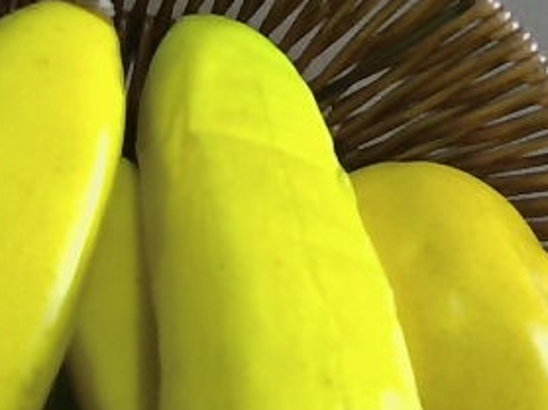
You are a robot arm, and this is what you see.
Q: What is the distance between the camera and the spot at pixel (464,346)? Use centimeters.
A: 16.8 cm
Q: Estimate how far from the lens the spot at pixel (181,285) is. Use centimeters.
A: 12.9 cm
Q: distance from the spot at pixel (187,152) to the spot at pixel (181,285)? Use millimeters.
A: 22 mm
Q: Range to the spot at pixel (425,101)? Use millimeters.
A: 216 mm
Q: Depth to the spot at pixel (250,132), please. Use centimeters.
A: 14.1 cm
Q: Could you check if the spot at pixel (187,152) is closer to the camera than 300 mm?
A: yes
